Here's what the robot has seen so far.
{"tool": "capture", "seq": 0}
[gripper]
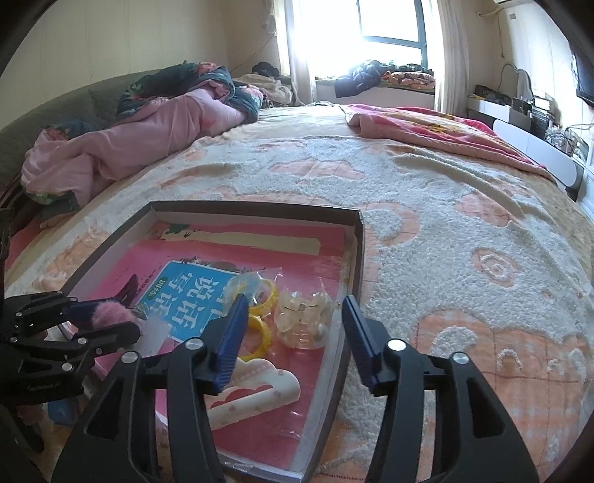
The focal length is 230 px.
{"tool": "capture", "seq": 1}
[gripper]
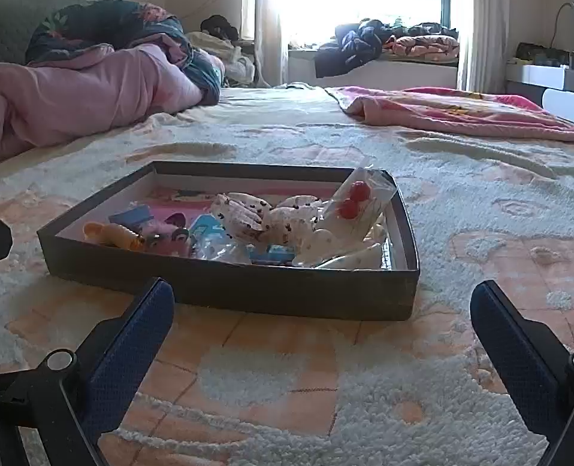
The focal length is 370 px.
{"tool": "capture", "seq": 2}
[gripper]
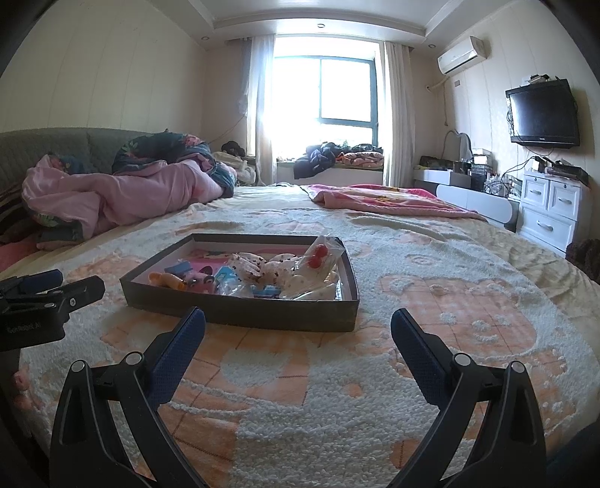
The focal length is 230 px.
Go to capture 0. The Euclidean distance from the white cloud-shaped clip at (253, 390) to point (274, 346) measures 4 cm.
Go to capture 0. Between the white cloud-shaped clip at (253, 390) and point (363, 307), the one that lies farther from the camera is point (363, 307).
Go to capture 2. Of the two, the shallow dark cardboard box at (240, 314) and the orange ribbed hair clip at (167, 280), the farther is the orange ribbed hair clip.
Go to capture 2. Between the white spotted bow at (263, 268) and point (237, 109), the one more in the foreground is the white spotted bow at (263, 268).
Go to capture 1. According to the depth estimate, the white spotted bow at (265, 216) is 29 cm from the camera.
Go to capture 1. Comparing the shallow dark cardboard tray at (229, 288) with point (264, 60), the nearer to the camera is the shallow dark cardboard tray at (229, 288).
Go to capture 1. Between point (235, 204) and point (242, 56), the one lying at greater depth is point (242, 56).
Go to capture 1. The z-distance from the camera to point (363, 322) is 23 cm.
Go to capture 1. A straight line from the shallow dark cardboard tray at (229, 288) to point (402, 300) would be 11 cm long.
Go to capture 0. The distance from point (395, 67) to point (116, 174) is 289 cm.
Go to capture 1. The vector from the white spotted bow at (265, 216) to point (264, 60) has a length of 260 cm.
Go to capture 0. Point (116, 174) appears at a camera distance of 57 cm.
